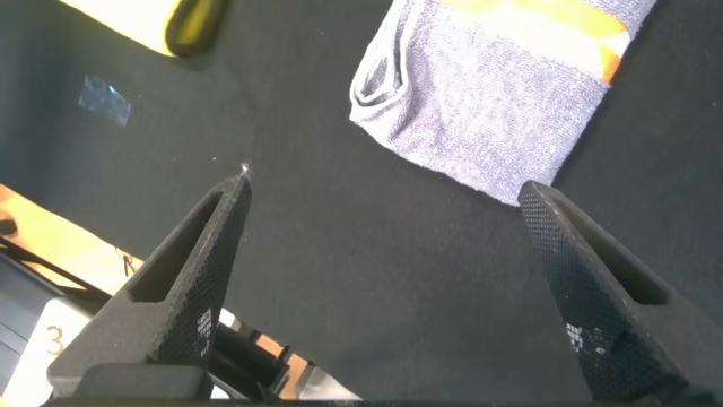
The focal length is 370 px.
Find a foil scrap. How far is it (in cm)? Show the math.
Position in the image: (104, 96)
Endpoints: (99, 113), (112, 86)
Apparent size = √((112 - 99)² + (113 - 86)²) = 30 px
True size ≈ 3.1 cm
Distance from the camera = focal length × true size / apparent size = 370 × 3.1 / 30 = 38.2 cm
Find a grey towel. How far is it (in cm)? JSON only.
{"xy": [486, 102], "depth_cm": 25.7}
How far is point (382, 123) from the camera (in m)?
0.26
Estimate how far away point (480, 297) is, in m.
0.33
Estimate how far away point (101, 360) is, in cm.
6.5
